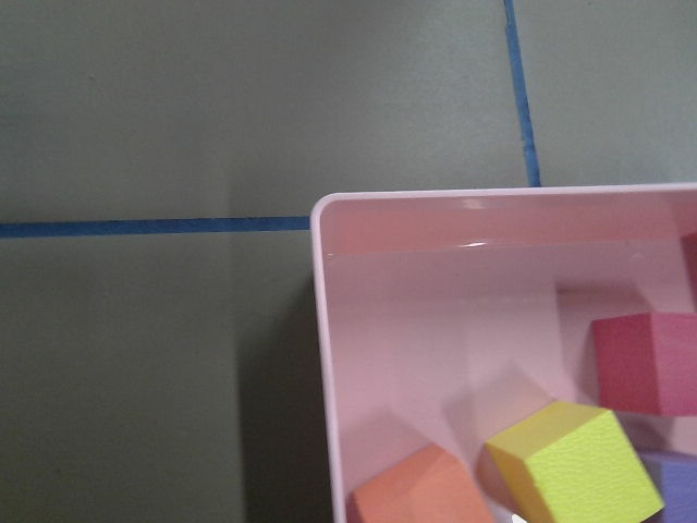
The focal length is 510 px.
[request] I'd like to know how much farther point [583, 154] is than point [673, 207] from where the camera is.
[reply] 84 mm
[request] I'd like to know how much farther point [438, 368] is than point [433, 478] from where the camera is.
[reply] 63 mm
[request] I'd like to know how much farther point [564, 46] is than point [425, 409] from where the camera is.
[reply] 73 mm
[request] How far away from the viewer does point [351, 165] sit?
[reply] 373 mm
[request] How long would a straight line from point [425, 409] to point [564, 46] be?
[reply] 313 mm
